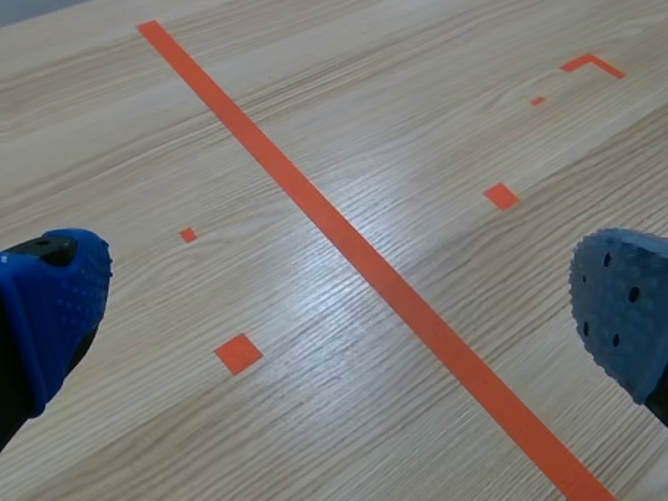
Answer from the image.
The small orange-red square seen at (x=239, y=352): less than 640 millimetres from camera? yes
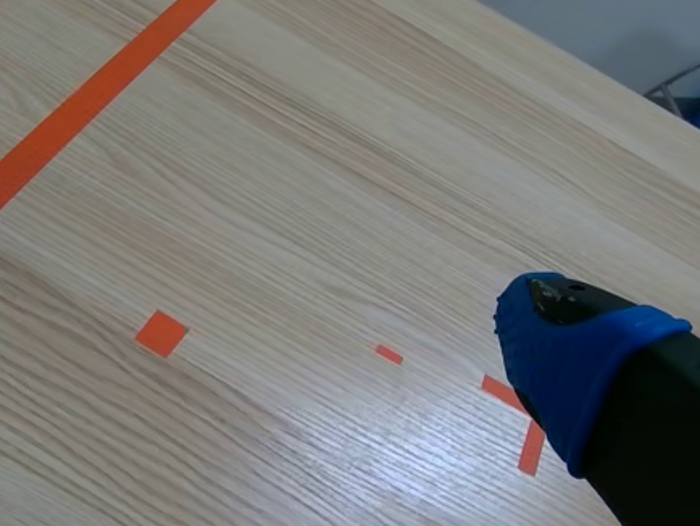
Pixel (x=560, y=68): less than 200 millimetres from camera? no
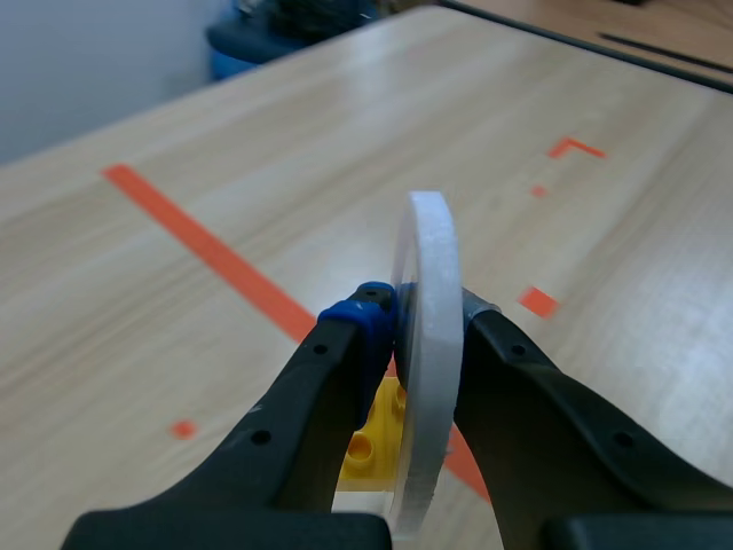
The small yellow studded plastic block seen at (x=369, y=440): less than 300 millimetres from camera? yes
